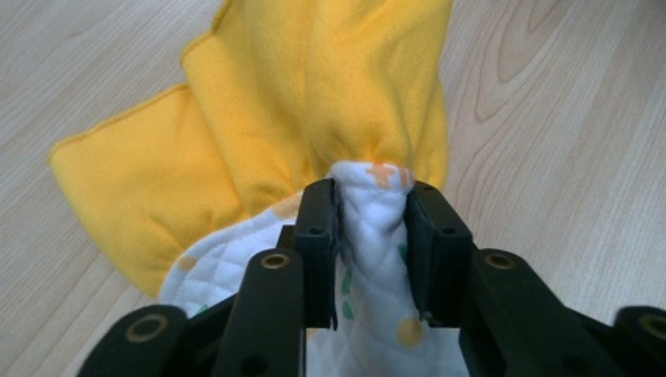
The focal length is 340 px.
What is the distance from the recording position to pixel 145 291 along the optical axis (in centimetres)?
14.9

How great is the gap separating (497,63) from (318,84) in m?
0.14

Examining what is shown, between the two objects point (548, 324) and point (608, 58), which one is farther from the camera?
point (608, 58)

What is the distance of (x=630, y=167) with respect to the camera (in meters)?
0.17

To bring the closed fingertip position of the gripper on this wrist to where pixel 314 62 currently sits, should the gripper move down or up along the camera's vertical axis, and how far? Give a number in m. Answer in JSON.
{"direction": "up", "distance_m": 0.044}

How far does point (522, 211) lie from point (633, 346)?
0.12 meters

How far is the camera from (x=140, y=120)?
0.17 metres

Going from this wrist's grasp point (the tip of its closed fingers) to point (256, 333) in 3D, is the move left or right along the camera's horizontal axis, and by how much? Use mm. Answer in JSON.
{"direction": "left", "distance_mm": 22}

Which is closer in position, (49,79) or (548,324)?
(548,324)

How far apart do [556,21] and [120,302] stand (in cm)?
27.5

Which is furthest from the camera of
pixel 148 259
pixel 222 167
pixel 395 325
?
pixel 222 167

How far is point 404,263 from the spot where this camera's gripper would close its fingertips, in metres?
0.03

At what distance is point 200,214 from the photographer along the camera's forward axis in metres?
0.14

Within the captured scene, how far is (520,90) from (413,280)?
0.14 meters

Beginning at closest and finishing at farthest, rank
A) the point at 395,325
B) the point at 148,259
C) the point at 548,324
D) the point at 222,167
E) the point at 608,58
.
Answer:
the point at 548,324 → the point at 395,325 → the point at 148,259 → the point at 222,167 → the point at 608,58

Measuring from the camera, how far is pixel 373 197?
9.4cm

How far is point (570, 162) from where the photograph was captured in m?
0.17

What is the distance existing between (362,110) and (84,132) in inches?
6.20

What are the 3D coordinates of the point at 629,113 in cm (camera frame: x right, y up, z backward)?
(15.6, 4.0, -17.9)

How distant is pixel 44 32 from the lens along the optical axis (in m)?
0.20

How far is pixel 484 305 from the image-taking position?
63 mm

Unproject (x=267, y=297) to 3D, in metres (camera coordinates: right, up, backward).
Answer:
(-0.012, -0.020, -0.061)

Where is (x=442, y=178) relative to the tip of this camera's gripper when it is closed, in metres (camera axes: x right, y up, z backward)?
(0.043, 0.012, -0.050)

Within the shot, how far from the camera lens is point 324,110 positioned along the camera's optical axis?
97 millimetres

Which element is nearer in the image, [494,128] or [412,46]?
[412,46]

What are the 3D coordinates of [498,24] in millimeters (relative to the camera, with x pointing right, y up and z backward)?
(95, 95, -195)

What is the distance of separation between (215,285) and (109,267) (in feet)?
0.24
